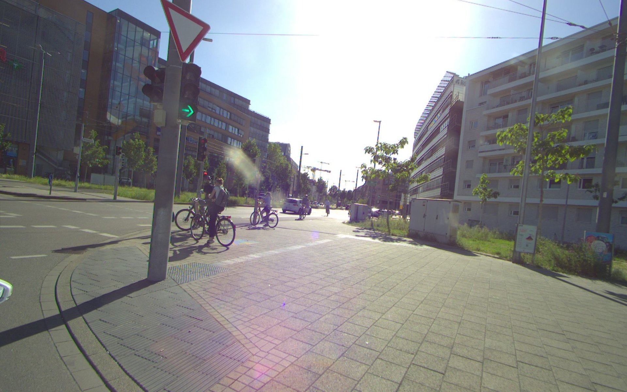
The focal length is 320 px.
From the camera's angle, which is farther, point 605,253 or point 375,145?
point 375,145

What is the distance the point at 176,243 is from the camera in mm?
8045

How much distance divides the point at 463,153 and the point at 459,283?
148ft

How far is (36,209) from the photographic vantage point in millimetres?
11381

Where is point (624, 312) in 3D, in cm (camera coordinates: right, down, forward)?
(543, 182, 565)

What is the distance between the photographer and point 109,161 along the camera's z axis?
5841cm

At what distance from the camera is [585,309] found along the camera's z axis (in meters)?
5.56

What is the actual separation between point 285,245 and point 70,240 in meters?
5.20

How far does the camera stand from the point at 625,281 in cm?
899

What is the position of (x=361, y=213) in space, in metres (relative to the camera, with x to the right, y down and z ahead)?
(3.45, 0.62, 24.18)

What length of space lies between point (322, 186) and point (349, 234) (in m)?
51.7

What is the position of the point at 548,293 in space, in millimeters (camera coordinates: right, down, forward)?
(4715, 1716, 6512)

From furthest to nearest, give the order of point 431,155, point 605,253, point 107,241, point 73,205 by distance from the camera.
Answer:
point 431,155
point 73,205
point 605,253
point 107,241

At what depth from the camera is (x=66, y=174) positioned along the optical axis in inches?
2003

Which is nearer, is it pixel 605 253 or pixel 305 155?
pixel 605 253

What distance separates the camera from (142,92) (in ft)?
15.8

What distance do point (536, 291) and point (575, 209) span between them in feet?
114

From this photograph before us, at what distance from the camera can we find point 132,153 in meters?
40.4

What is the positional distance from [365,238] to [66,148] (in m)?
54.7

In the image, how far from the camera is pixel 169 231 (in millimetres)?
4957

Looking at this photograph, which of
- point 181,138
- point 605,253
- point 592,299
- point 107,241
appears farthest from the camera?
point 605,253

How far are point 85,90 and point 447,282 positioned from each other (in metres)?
68.1

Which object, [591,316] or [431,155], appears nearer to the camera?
[591,316]
